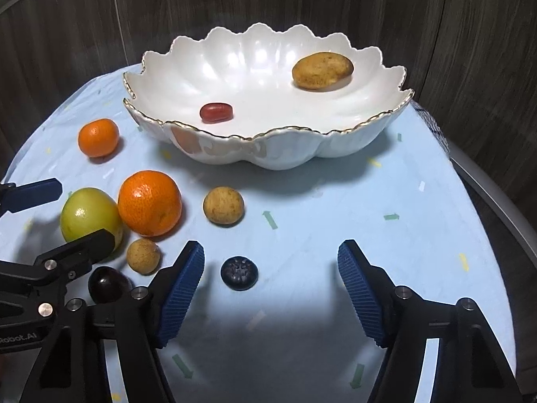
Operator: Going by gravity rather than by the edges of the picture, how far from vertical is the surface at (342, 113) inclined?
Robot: 74°.
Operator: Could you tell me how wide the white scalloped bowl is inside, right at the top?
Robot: 27.5 cm.
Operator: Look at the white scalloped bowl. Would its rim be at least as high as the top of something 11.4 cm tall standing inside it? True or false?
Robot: False.
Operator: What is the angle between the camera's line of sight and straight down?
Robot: 38°.
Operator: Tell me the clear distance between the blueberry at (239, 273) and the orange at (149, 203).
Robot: 4.2 cm.
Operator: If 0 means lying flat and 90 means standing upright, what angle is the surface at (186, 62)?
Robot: 61°.
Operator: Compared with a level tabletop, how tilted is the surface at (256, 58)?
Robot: 45°.
